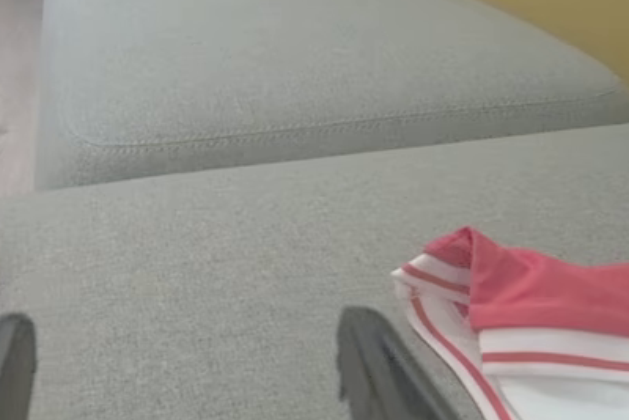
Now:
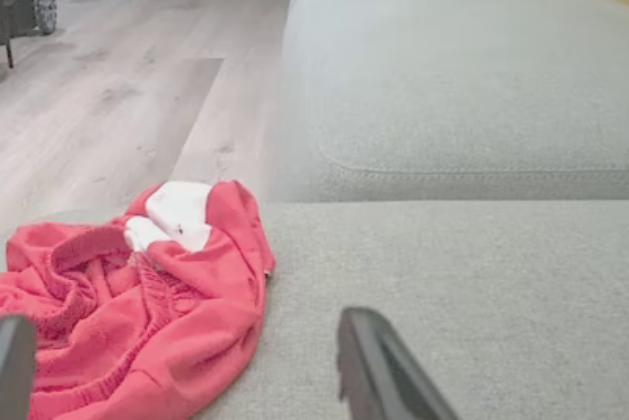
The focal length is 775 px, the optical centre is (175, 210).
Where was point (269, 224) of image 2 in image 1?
out of view
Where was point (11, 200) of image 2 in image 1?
out of view
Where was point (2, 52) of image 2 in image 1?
out of view
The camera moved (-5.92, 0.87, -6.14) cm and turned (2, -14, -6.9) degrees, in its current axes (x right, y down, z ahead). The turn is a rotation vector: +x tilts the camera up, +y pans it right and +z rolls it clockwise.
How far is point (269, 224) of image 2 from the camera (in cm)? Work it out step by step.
Match in image 1: out of view, so can't triangulate
Depth ≈ 51.2 cm
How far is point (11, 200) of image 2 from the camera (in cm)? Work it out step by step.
Match in image 1: out of view, so can't triangulate
Depth ≈ 152.8 cm
